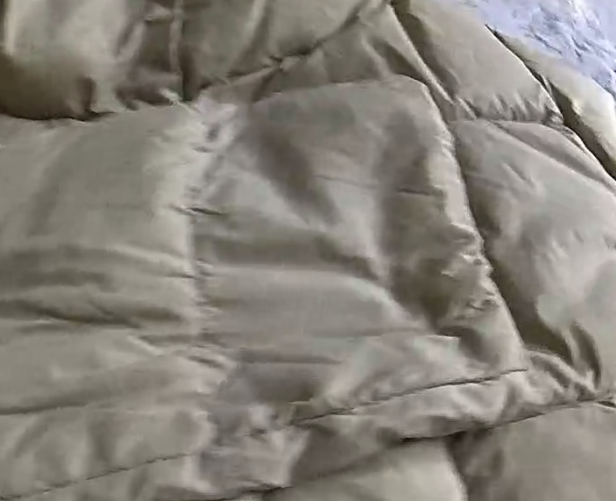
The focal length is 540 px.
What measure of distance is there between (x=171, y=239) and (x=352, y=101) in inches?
3.34

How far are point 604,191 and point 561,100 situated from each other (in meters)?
0.054

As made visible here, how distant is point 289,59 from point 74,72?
3.57 inches

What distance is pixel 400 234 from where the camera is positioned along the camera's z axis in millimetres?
177

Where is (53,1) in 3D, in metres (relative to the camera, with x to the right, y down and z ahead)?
(-0.109, -0.118, 0.206)

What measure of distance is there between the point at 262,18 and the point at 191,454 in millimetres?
181

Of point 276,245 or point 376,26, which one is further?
point 376,26

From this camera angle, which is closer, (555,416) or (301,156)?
(555,416)

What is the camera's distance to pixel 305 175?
182mm

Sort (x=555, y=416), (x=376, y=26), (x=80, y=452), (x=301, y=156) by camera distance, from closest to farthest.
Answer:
(x=80, y=452)
(x=555, y=416)
(x=301, y=156)
(x=376, y=26)

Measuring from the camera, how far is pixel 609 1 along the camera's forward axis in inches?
14.76

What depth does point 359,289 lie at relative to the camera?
165mm

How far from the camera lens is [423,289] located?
0.167 meters

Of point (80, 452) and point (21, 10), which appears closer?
point (80, 452)

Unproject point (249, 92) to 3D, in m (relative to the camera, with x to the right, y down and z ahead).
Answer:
(-0.024, -0.069, 0.227)

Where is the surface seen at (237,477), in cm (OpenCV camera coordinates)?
(-1.7, 5.6, 12.5)

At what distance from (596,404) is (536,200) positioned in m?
0.080

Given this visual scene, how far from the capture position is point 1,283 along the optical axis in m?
0.149

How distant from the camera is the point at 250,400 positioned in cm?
13.9

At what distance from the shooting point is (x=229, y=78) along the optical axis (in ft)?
0.741

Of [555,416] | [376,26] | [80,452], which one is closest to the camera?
[80,452]

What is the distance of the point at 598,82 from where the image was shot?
300 mm
